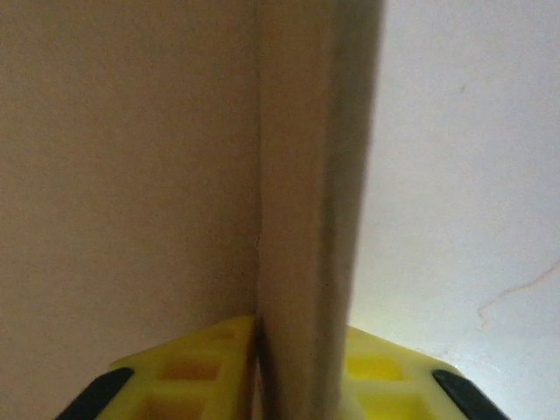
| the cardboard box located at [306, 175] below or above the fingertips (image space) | above |
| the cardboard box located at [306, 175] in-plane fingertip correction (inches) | 0 right / 2 up |
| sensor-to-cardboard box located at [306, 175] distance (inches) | 2 |
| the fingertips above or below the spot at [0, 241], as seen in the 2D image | below |
